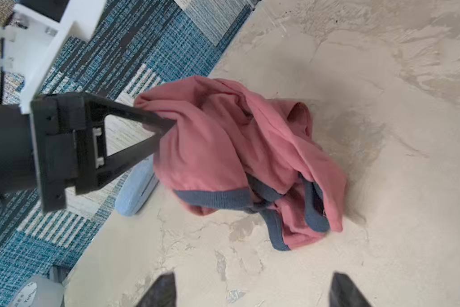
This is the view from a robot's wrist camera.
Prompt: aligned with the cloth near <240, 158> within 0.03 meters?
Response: Nope.

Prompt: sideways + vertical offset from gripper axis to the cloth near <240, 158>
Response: Left: 0.008 meters, down: 0.078 meters.

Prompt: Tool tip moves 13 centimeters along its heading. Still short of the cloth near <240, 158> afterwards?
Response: Yep.

